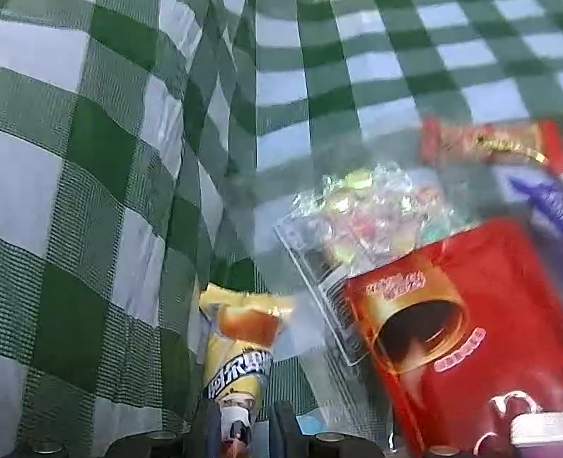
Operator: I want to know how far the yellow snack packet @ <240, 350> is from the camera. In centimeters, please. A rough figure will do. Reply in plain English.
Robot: The camera sees the yellow snack packet @ <240, 350> at a depth of 15 centimeters.
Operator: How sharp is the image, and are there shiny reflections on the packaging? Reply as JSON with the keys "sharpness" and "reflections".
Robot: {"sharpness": "somewhat soft", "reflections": true}
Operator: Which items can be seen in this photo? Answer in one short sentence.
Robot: There is a red pouch, a yellow packet, a clear packet with colourful contents, a small red wrapper, part of a purple wrapper and a checked cloth.
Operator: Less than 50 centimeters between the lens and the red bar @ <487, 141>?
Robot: yes
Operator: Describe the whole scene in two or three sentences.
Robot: Several brightly coloured packaged items lie on a green and white checked cloth, which rises up along the left side. A red pouch sits at the right, with a shiny clear packet, a small red wrapper and a yellow packet around it. Dark parts of what seems to be a gripper show along the bottom edge.
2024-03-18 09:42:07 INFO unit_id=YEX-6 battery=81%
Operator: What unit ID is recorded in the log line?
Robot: The recorded unit ID is YEX-6.
